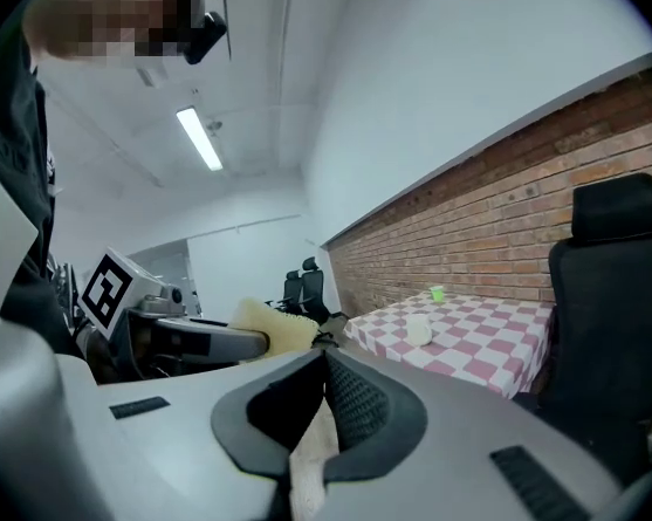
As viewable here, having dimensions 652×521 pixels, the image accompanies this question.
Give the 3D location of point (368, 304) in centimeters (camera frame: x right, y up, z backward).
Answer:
(54.9, -57.9, -223.8)

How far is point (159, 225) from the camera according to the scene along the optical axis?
265.6cm

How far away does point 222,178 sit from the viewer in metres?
2.969

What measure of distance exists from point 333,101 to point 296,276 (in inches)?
100.06

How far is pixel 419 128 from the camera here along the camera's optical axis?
0.747 meters

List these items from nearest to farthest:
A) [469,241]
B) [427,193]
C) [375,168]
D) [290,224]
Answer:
1. [469,241]
2. [427,193]
3. [375,168]
4. [290,224]

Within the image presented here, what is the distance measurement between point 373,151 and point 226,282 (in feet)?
10.225

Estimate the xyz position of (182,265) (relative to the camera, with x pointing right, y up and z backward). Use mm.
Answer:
(-2963, -99, -3046)

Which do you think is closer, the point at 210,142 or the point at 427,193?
the point at 427,193

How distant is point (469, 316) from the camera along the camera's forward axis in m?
0.641

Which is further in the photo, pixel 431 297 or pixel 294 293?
pixel 294 293

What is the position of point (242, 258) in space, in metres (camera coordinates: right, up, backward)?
(-1.532, 0.043, -3.081)

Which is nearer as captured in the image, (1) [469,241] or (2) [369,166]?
(1) [469,241]

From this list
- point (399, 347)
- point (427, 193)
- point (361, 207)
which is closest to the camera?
point (399, 347)

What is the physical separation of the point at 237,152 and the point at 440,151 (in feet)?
9.700

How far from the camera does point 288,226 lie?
3281 mm

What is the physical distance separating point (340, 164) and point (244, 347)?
6.318 ft

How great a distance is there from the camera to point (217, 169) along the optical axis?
2.273 m

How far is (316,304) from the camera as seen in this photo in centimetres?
243.9

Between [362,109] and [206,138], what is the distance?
183.5 cm

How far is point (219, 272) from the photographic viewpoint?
2978 mm

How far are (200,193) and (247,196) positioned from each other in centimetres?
94.9

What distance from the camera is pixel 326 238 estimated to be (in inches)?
108.54
